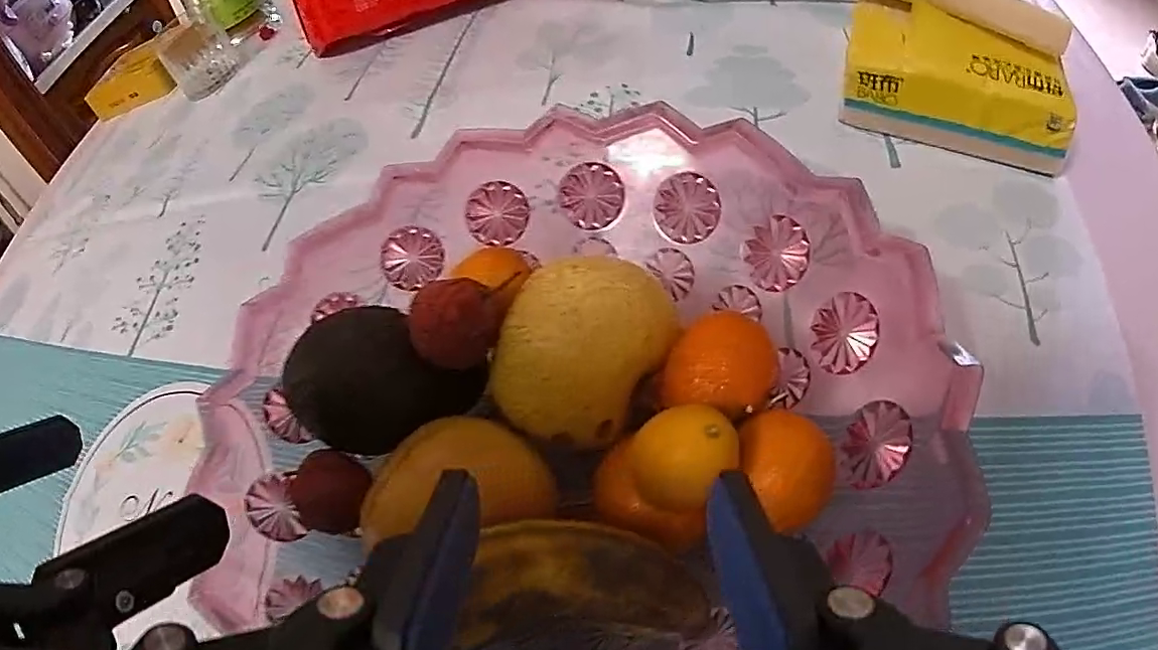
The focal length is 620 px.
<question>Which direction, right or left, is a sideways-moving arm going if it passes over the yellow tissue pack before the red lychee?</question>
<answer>left</answer>
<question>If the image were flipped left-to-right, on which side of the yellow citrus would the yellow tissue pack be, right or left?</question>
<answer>left</answer>
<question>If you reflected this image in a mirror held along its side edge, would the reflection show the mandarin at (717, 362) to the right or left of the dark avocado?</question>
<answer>left</answer>
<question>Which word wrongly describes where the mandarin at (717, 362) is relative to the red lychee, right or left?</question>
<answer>left</answer>
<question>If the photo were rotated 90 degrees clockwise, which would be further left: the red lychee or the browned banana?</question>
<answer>the browned banana</answer>
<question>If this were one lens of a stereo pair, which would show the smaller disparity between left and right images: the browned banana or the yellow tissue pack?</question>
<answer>the yellow tissue pack</answer>
